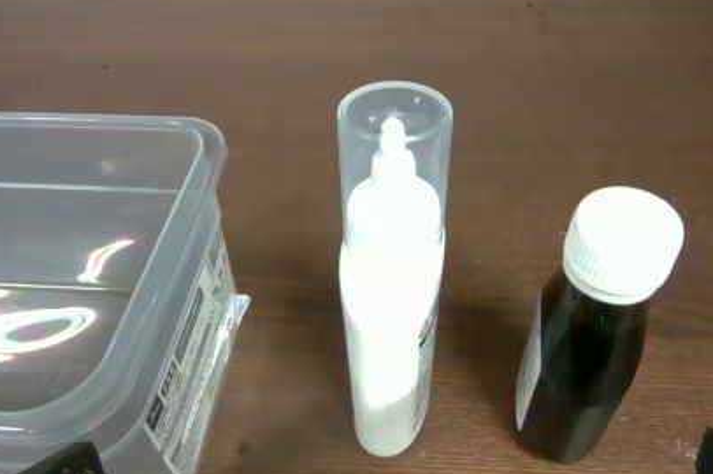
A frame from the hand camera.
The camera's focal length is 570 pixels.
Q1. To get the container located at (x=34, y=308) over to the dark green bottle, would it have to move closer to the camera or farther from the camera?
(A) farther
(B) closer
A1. (B) closer

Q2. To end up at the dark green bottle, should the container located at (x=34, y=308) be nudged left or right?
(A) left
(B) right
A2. (B) right

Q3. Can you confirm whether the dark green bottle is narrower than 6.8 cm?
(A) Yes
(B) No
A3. (A) Yes

